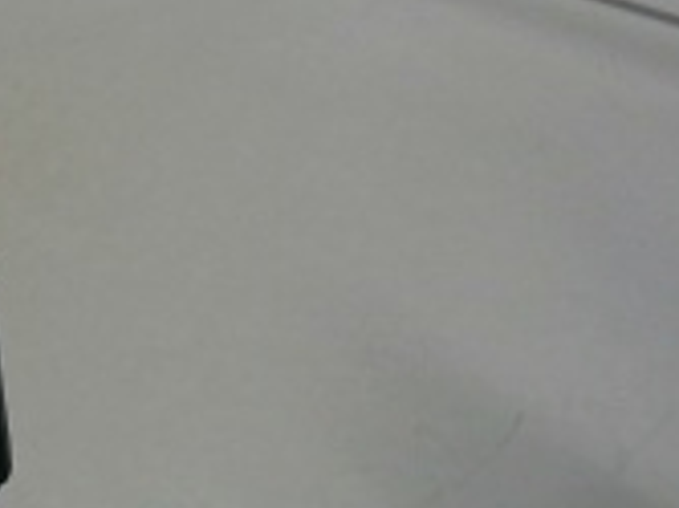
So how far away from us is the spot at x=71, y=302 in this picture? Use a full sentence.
The estimated depth of the spot at x=71, y=302 from the camera is 0.195 metres.
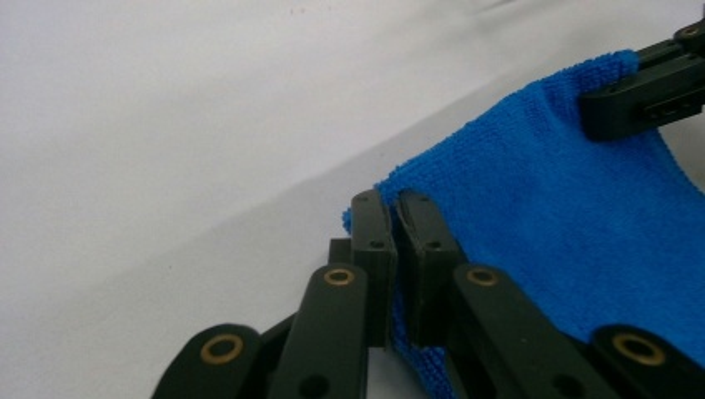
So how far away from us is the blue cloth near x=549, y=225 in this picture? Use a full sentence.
The estimated depth of the blue cloth near x=549, y=225 from the camera is 0.140 metres.
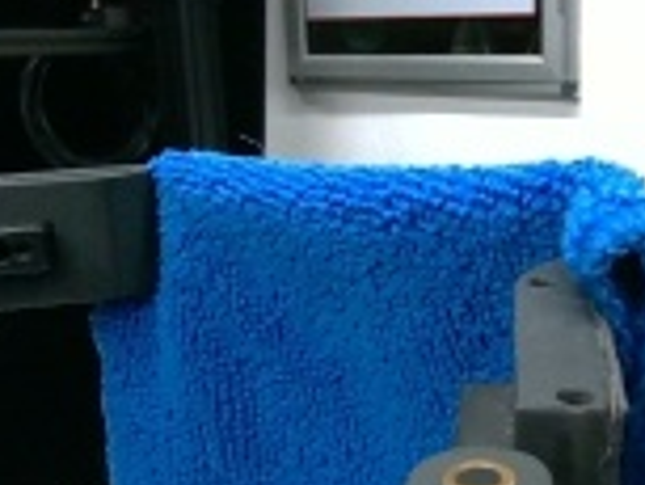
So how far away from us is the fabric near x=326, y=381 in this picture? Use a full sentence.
The estimated depth of the fabric near x=326, y=381 from the camera is 0.169 metres.
